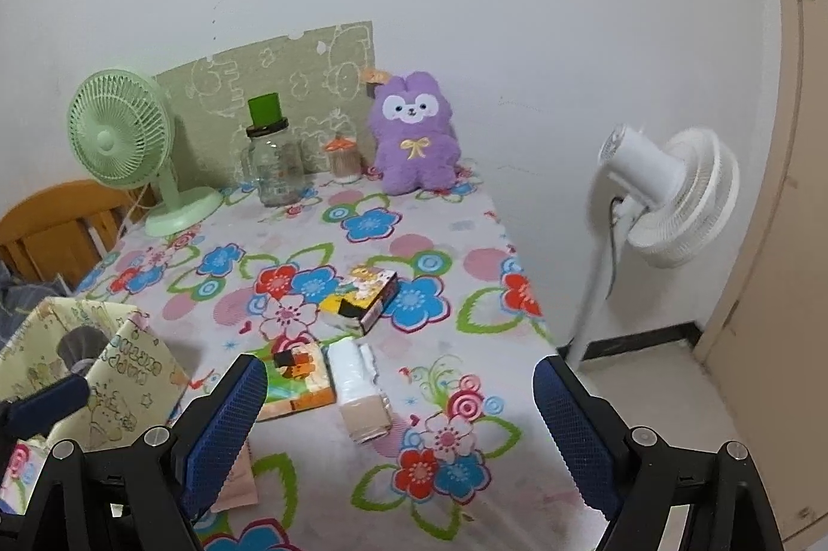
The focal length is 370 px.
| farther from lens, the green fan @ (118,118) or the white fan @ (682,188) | the white fan |
